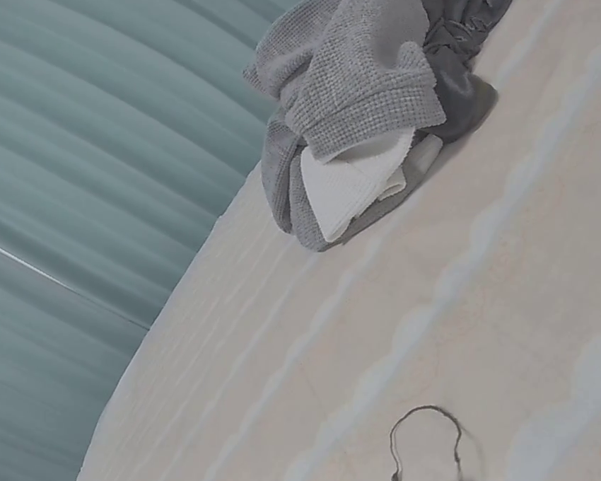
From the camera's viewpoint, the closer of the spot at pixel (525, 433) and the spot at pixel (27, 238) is the spot at pixel (525, 433).
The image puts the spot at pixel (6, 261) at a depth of 1.4 meters.
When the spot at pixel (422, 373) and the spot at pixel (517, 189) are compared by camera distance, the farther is the spot at pixel (517, 189).
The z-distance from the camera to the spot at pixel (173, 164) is 1.5 meters.
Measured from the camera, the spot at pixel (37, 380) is 1.6 meters away.
